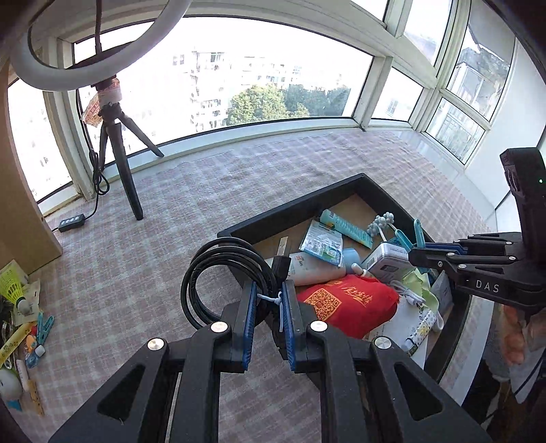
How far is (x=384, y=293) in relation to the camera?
0.188 m

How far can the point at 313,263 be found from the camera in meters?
0.260

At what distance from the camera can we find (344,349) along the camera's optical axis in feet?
0.205

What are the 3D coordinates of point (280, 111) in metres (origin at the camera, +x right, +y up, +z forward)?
(0.029, 0.329, 0.512)

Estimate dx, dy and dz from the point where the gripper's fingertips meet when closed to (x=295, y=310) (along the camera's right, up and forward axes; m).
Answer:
(0.012, -0.001, -0.041)

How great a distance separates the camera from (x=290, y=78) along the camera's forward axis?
437 mm

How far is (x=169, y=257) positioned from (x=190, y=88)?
335 millimetres

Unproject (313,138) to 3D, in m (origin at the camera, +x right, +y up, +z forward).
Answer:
(0.123, 0.260, 0.542)

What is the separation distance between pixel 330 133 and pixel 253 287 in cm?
61.7

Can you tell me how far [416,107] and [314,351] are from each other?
1.461 meters

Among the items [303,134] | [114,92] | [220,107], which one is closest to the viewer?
[114,92]

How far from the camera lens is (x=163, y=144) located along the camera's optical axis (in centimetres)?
38.9

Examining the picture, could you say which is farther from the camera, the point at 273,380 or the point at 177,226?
the point at 177,226

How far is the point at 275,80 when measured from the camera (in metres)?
0.422

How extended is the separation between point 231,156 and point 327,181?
0.685ft

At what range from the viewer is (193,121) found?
1.303 ft

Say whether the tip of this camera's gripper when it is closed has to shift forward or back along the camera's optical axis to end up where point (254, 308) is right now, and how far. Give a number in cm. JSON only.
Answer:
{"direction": "back", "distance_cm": 3.1}

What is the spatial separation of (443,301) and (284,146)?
0.485 meters

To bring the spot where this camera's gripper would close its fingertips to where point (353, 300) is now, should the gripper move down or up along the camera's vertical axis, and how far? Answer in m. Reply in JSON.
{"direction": "down", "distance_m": 0.034}

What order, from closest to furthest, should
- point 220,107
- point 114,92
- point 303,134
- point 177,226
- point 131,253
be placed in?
point 114,92 → point 131,253 → point 177,226 → point 220,107 → point 303,134

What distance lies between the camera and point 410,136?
0.859 meters

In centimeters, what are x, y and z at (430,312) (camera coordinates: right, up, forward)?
(22.8, -11.6, 21.6)

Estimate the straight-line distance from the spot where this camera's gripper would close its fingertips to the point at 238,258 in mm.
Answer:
26

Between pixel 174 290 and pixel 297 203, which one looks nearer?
pixel 174 290

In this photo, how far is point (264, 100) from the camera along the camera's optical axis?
457 millimetres

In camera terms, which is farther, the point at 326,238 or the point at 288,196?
the point at 288,196

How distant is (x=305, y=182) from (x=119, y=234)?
354 mm
